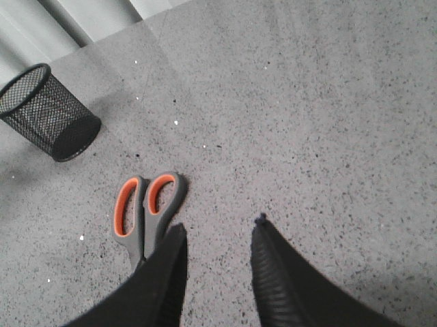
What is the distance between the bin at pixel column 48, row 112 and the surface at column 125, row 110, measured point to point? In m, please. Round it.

Approx. 0.09 meters.

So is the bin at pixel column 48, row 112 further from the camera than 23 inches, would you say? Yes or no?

No.

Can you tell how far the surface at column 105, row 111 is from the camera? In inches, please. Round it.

Approx. 19 inches.

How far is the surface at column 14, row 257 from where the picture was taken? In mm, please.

Approx. 374 millimeters.

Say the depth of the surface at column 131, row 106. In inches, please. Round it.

Approx. 18 inches.

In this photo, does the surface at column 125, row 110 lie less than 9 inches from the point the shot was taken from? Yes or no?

No.

